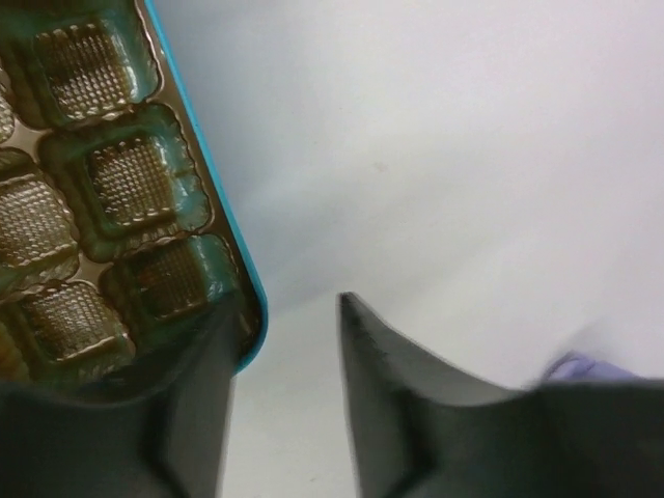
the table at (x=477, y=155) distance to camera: 24.1 cm
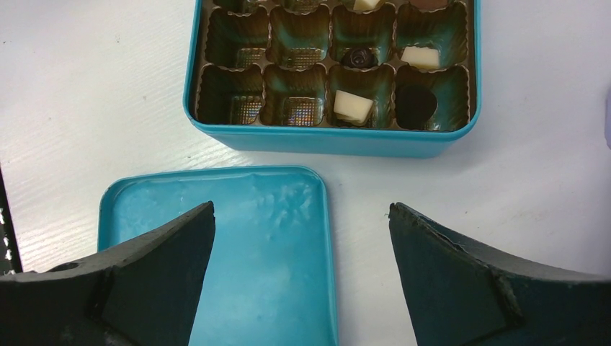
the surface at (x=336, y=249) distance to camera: 23.1 cm
